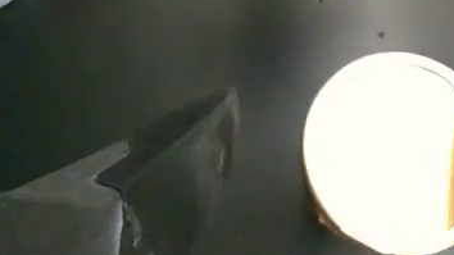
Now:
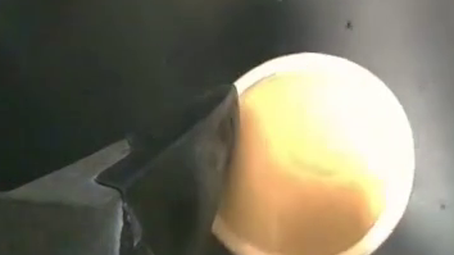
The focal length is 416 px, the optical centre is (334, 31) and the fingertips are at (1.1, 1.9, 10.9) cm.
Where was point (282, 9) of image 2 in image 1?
[311, 15]
